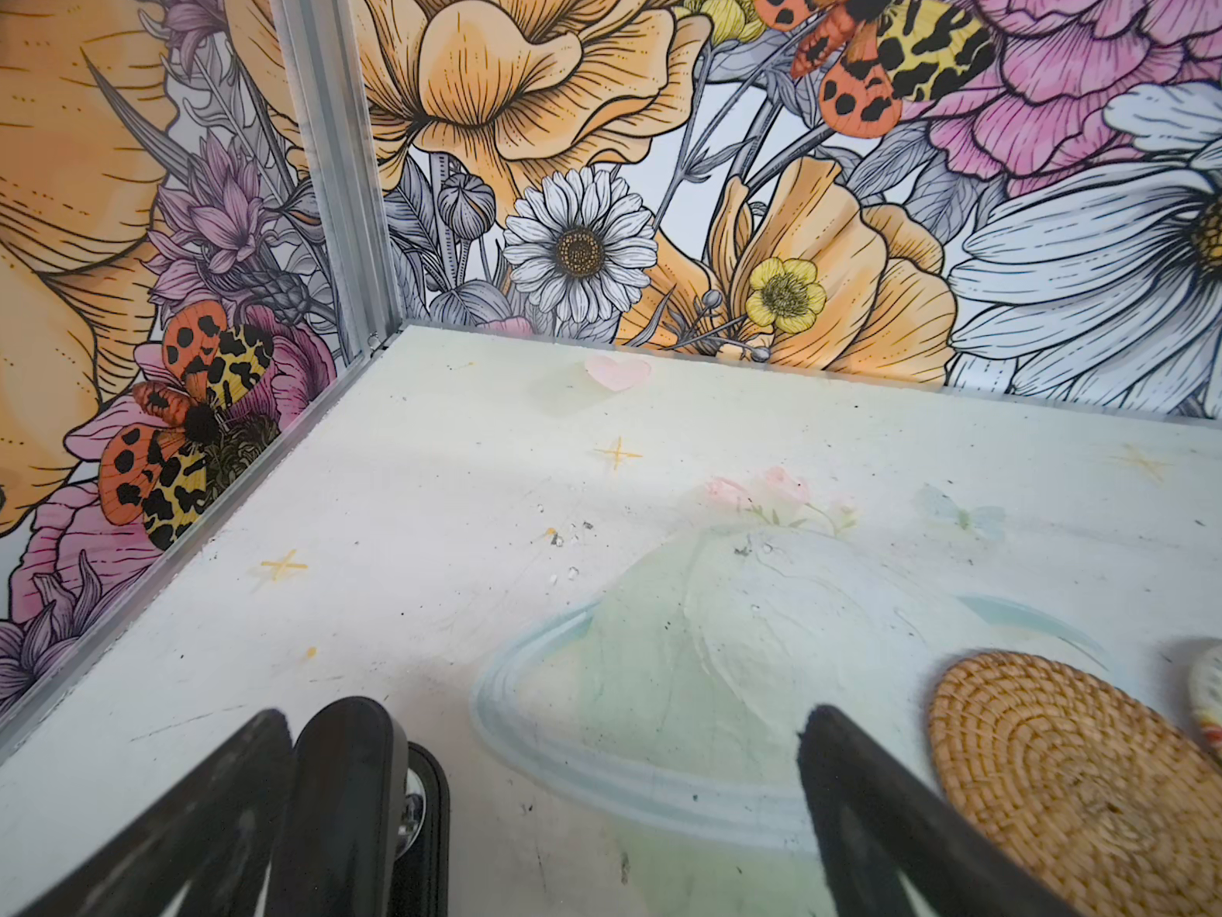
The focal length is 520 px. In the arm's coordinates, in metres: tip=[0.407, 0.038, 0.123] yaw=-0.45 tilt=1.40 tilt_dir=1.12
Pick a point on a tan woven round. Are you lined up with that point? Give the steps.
Tan woven round: pixel (1067, 768)
Spot straight below the gripper: below the picture
Offset right in the picture: about 0.192 m
Offset up in the picture: about 0.039 m
Picture right, in the arm's axes = (cos(yaw), sin(yaw)) = (cos(-0.45), sin(-0.45)) = (0.900, -0.435)
Picture up, in the arm's axes = (-sin(yaw), cos(yaw)) = (0.435, 0.900)
Move = offset right * picture right + offset up * picture up = 0.192 * (0.900, -0.435) + 0.039 * (0.435, 0.900) = (0.190, -0.048) m
New position = tip + move = (0.407, 0.038) + (0.190, -0.048) = (0.597, -0.010) m
Length of the move = sqrt(0.190^2 + (-0.048)^2) = 0.196 m
Lined up (within 0.02 m)? 0.196 >= 0.02, so no
